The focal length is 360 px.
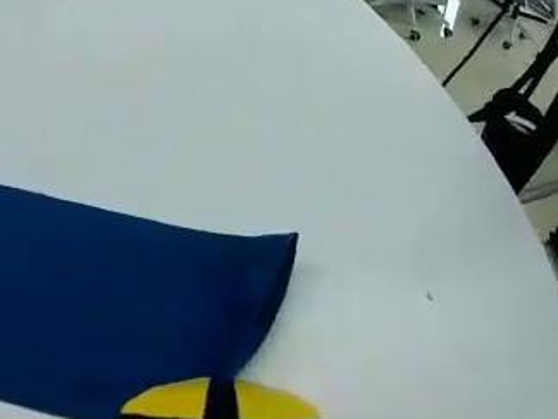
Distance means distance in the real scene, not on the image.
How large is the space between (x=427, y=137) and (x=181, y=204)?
0.152m

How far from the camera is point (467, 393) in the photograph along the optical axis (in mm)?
123

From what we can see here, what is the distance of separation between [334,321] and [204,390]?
6.4 cm

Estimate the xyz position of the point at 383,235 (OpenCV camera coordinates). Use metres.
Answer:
(0.049, 0.012, 0.166)

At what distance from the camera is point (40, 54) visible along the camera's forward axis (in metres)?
0.262

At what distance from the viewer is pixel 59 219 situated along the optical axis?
15.8 cm

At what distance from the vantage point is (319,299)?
14.6cm

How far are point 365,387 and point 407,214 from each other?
86mm

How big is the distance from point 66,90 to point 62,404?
218mm

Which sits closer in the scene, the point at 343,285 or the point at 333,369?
the point at 333,369

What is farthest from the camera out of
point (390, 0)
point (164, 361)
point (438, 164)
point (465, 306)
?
point (390, 0)

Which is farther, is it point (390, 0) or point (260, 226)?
point (390, 0)

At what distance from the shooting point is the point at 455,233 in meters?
0.169

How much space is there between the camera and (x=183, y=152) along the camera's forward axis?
0.623 feet

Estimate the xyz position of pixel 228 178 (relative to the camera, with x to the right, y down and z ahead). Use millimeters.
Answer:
(-25, -16, 180)

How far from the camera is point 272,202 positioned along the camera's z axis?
0.173m

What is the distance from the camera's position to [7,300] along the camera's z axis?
12.9 cm

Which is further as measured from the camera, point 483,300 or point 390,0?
point 390,0

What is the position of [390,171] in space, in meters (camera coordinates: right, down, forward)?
(0.061, -0.020, 0.190)

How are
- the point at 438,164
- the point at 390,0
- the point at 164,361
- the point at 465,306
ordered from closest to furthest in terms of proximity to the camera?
the point at 164,361 → the point at 465,306 → the point at 438,164 → the point at 390,0

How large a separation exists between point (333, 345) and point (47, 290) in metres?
0.126

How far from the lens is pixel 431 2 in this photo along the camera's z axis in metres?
2.183

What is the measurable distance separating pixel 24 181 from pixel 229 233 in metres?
0.127
